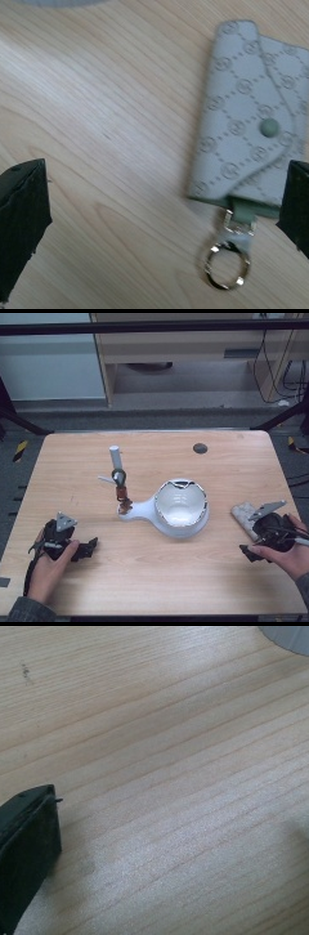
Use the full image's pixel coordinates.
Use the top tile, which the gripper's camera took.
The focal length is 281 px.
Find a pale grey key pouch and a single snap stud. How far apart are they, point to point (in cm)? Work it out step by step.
Pale grey key pouch: pixel (247, 116), depth ≈ 15.0 cm
Single snap stud: pixel (269, 128), depth ≈ 14.7 cm
Difference in the image plane ≈ 1.2 cm
Depth difference = 15.0 − 14.7 = 0.3 cm
Straight-line distance = √(difference in the image plane² + depth difference²) = √(1.2² + 0.3²) = 1.2 cm
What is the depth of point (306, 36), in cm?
19.3
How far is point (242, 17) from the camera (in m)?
0.189
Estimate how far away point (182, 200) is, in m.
0.163
